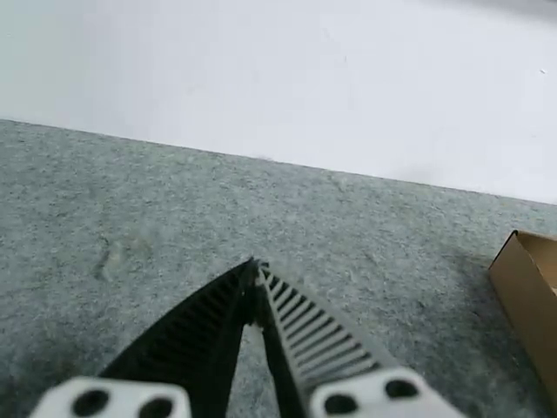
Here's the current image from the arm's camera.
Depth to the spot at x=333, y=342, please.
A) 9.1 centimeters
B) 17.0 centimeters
A) 9.1 centimeters
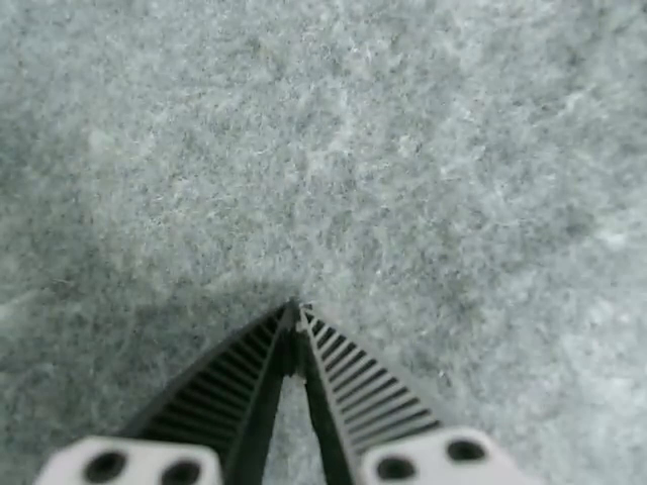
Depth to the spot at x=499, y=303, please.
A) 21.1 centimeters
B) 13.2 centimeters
B) 13.2 centimeters
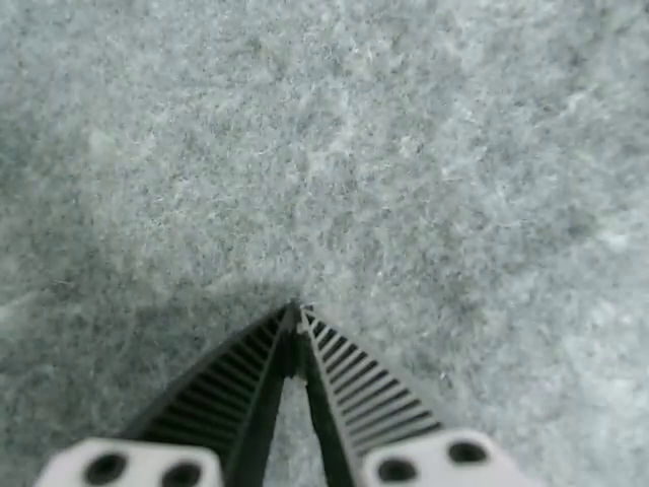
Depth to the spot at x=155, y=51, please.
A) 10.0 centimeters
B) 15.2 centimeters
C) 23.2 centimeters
B) 15.2 centimeters
